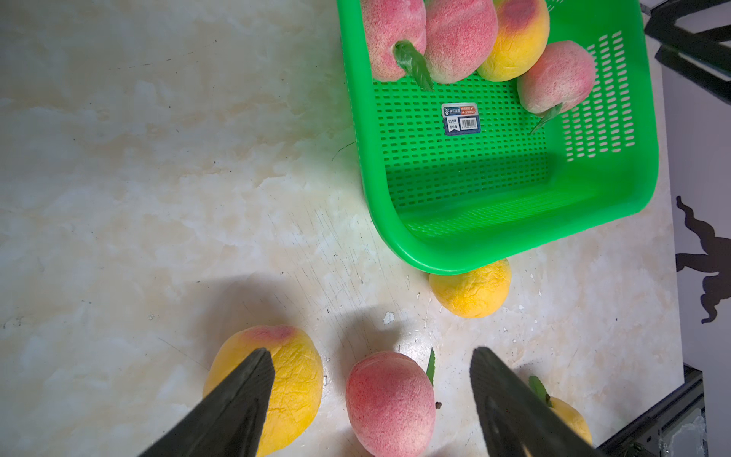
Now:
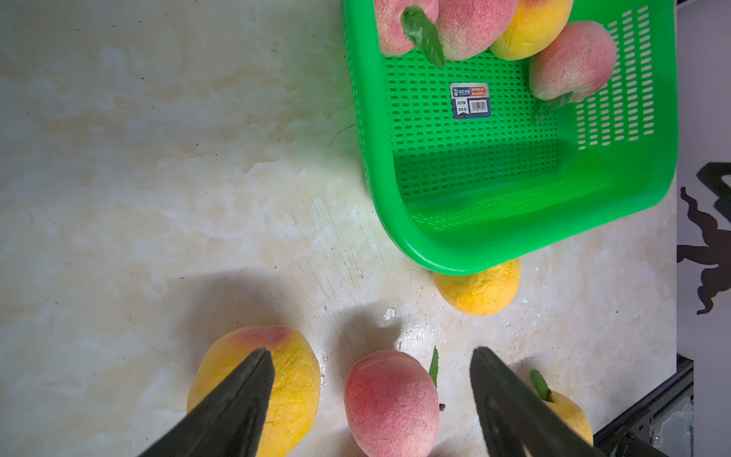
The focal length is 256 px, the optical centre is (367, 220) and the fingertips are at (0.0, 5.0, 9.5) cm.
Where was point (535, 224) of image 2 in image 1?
[520, 229]
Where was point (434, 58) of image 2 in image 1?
[423, 82]
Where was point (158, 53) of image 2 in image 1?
[183, 85]
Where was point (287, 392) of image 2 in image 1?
[293, 383]
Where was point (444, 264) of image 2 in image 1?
[433, 264]
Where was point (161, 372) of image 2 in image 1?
[178, 368]
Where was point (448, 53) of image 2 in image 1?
[437, 77]
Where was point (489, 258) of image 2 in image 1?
[477, 259]
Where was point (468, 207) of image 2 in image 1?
[460, 216]
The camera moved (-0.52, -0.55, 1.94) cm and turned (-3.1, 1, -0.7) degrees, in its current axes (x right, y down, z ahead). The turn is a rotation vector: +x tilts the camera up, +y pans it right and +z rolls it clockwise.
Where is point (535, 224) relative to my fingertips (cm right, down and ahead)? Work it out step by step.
In image 1: (520, 229)
Lens distortion: small
With the camera's turn undone = (520, 229) rotated by (3.1, -1, 0.7) degrees = (514, 217)
Shift in x = 514 - 535 = -21 px
Pixels from centre = 514 - 367 = 147 px
Depth = (focal length × move right - pixels from centre × move ahead) / shift = (256 × (-0.52) - 147 × 1.94) / (-21) = (-133.12 - 285.18) / (-21) = -418.3 / (-21) = 19.9 cm
Right of the camera = (x - centre x) × depth / focal length = (535 - 367) × 19.9 / 256 = 13.1 cm
Down from the camera = (y - centre y) × depth / focal length = (224 - 220) × 19.9 / 256 = 0.3 cm
From the fingertips = (right, down, depth) - fingertips = (13.1, 0.3, 19.9) - (0.0, 5.0, 9.5) = (13.1, -4.7, 10.4) cm
Would closing now pinch that exact spot? no
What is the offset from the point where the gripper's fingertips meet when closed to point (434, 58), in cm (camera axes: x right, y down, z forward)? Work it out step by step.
In image 1: (423, 82)
Lens distortion: small
With the camera's turn undone = (423, 82) rotated by (3.1, -1, 0.7) degrees = (422, 65)
Shift in x = 422 - 434 = -12 px
Pixels from centre = 422 - 367 = 55 px
Depth = (focal length × move right - pixels from centre × move ahead) / shift = (256 × (-0.52) - 55 × 1.94) / (-12) = (-133.12 - 106.7) / (-12) = -239.82 / (-12) = 20.0 cm
Right of the camera ≈ 5.2 cm
Down from the camera ≈ -11.9 cm
From the fingertips = (right, down, depth) - fingertips = (5.2, -11.9, 20.0) - (0.0, 5.0, 9.5) = (5.2, -16.9, 10.5) cm
Would closing now pinch that exact spot? no
